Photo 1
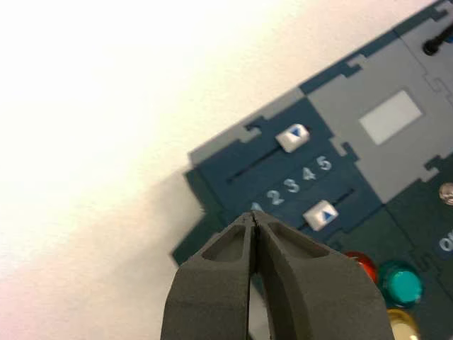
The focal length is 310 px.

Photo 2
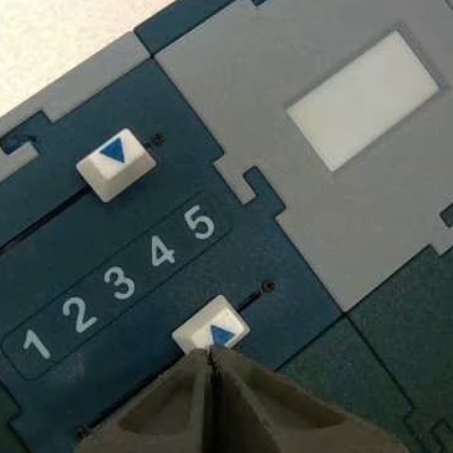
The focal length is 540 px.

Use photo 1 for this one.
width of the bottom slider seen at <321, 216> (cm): 2.0
